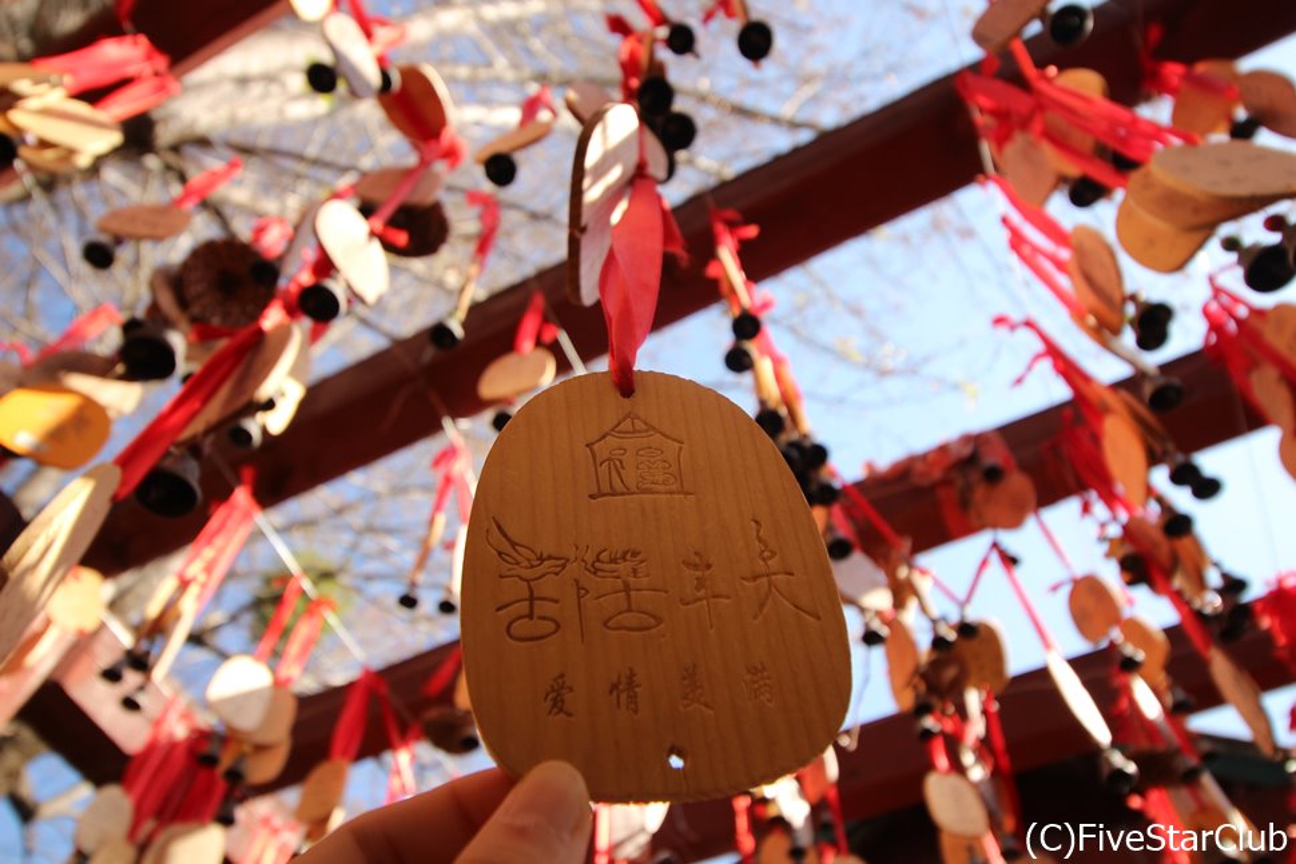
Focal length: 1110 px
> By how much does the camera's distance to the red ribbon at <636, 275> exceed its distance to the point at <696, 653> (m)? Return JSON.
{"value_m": 0.05}
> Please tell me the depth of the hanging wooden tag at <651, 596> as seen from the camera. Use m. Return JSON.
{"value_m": 0.25}
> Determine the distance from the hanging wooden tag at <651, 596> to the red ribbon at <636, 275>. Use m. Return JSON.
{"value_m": 0.09}
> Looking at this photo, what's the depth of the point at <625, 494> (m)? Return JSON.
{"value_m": 0.26}
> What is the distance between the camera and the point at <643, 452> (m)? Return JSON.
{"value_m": 0.27}
